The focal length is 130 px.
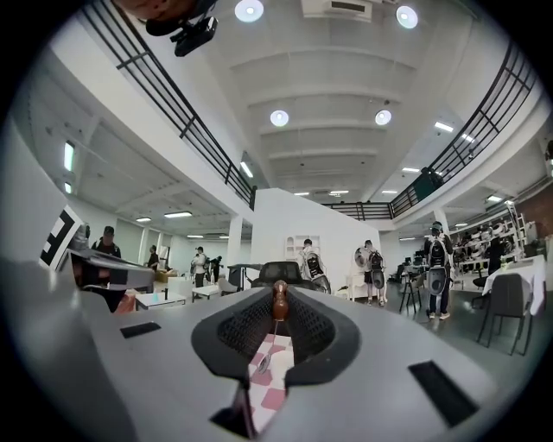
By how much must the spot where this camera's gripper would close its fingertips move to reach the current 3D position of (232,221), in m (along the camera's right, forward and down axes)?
(-1.246, 3.294, -0.086)

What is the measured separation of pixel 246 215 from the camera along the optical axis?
12.621 feet

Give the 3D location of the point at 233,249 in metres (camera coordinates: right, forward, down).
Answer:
(-1.152, 3.156, 0.688)

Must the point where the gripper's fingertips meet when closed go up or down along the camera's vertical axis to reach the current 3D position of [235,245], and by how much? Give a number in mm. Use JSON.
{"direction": "down", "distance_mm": 531}

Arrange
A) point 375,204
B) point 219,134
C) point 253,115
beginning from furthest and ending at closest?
point 375,204 > point 253,115 > point 219,134

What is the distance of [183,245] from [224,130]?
20.965ft

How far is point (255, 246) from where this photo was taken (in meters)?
4.042

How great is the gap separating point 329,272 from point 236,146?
484.3 centimetres

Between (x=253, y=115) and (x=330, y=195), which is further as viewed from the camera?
(x=330, y=195)

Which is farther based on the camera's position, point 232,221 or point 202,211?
point 202,211

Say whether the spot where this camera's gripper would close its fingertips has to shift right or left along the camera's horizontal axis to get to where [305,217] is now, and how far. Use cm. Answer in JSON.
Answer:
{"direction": "right", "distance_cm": 81.5}

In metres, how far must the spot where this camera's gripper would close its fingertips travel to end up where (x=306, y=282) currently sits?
0.954

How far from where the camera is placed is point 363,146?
203.47 inches

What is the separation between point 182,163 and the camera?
1.671 m

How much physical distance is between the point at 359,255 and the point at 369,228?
0.944m

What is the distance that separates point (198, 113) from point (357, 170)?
7.755 m

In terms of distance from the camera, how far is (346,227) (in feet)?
12.285

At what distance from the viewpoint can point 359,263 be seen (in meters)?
3.360

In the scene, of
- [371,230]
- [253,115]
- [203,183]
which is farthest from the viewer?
[253,115]

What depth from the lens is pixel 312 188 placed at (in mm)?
8474

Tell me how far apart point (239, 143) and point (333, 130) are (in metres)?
3.910

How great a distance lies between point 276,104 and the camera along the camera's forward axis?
3765 millimetres

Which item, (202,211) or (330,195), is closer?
(202,211)

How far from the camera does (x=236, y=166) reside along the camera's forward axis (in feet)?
12.772

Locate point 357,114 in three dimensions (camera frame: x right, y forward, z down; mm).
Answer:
(3038, 3779, -4239)

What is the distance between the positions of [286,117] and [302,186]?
5262 millimetres

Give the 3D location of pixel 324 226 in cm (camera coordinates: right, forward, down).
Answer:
(136.3, 384.1, 12.0)
